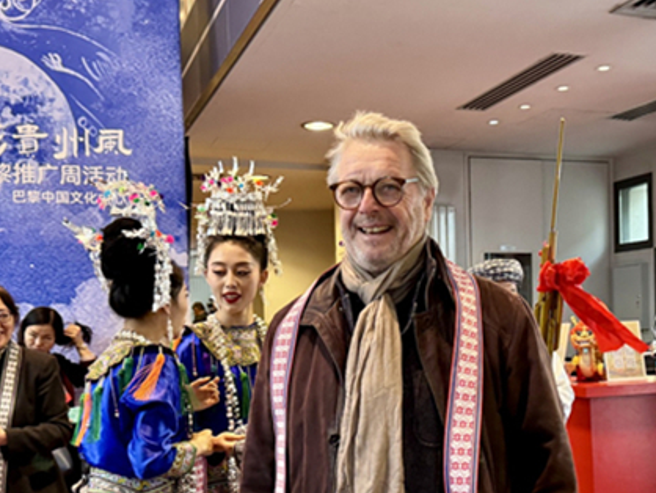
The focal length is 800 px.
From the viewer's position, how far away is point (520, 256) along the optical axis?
8753 mm

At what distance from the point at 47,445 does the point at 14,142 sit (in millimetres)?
1312

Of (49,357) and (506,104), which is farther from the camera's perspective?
(506,104)

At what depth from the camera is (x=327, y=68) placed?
18.8 ft

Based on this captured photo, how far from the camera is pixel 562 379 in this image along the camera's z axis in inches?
121

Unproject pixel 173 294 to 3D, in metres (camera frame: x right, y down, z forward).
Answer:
(-0.41, 0.13, 2.21)

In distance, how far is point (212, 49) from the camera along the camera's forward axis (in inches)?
236

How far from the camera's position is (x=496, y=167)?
870 cm

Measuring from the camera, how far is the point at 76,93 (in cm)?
362

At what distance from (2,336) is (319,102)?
394 centimetres

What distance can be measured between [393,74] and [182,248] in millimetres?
2870

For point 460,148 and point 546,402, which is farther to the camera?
point 460,148

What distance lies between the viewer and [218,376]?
2378mm

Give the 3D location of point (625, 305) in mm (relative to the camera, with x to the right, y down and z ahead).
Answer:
(3413, 661, 8895)

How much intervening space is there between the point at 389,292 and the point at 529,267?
7.70 metres

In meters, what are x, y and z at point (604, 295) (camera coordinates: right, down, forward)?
(3.26, 0.57, 9.17)

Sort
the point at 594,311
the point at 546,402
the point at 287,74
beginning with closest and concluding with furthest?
the point at 546,402 < the point at 594,311 < the point at 287,74

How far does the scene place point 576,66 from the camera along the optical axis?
568 centimetres

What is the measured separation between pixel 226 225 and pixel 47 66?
1.50 m

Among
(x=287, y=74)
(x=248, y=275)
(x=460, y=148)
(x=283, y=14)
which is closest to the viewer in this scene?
(x=248, y=275)

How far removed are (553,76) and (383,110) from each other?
5.20ft

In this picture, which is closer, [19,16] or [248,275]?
[248,275]

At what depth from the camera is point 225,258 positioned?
2507 millimetres
